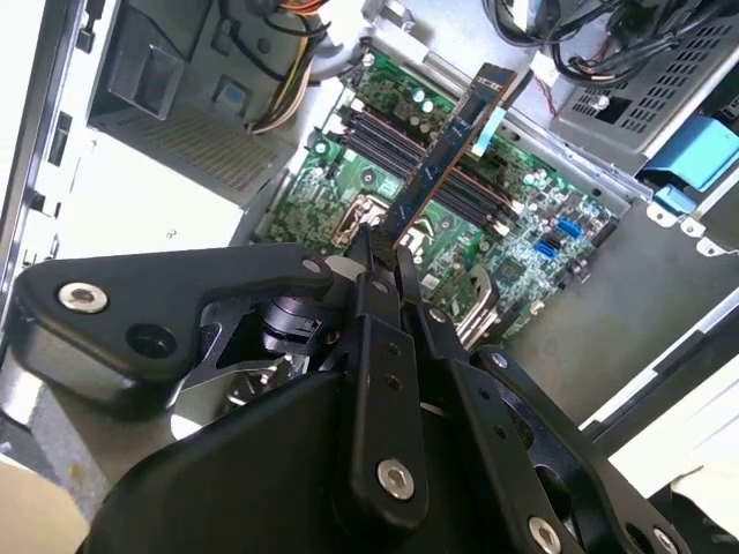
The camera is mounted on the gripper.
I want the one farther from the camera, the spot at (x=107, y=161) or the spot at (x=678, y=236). The spot at (x=678, y=236)
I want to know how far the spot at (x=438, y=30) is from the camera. Approximately 32.9 centimetres
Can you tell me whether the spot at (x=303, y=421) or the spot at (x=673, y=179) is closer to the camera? The spot at (x=303, y=421)
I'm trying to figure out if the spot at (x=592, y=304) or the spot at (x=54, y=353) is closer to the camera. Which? The spot at (x=54, y=353)
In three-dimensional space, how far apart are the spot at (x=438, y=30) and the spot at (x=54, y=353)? Approximately 34.0 centimetres
